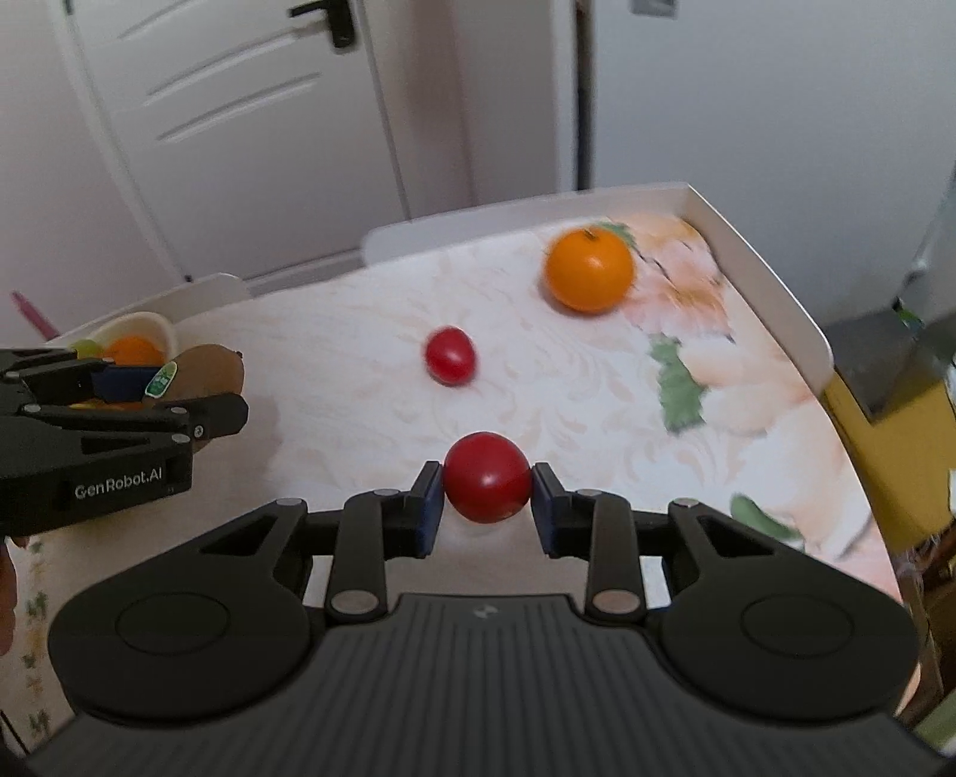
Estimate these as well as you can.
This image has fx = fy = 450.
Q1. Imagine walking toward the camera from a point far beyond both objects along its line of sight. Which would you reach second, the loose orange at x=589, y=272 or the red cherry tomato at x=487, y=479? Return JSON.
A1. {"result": "the red cherry tomato"}

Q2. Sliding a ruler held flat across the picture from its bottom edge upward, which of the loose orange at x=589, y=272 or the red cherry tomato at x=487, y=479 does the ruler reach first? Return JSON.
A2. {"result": "the red cherry tomato"}

